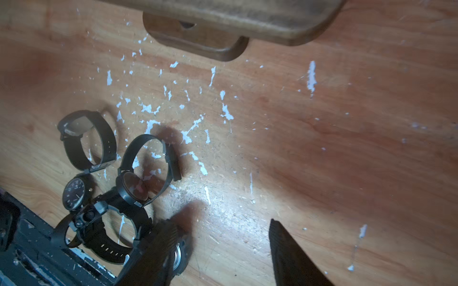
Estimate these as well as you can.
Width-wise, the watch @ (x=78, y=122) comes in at 6 cm.
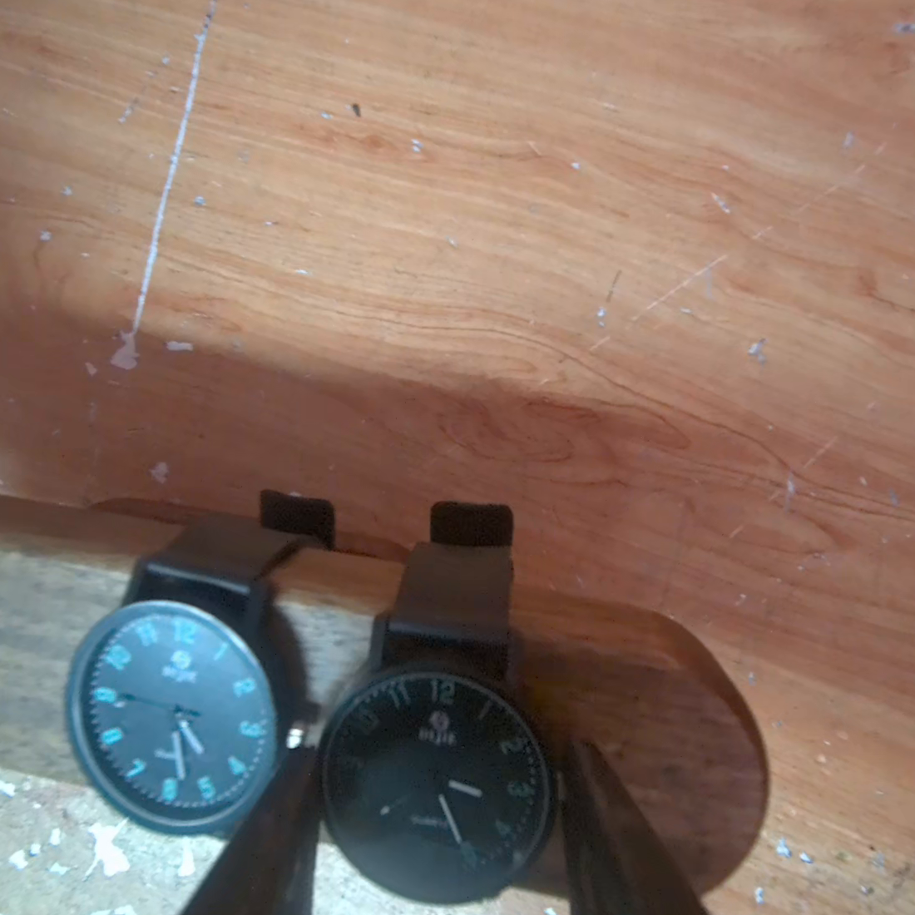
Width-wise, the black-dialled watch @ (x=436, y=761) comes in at 3 cm.
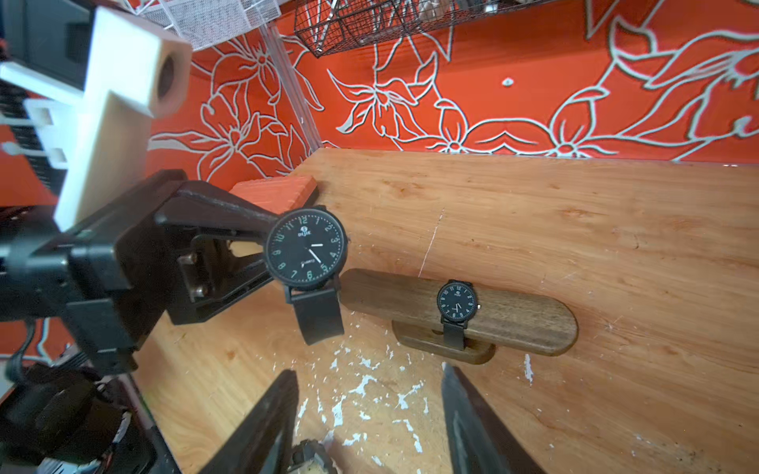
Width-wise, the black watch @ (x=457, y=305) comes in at 3 cm.
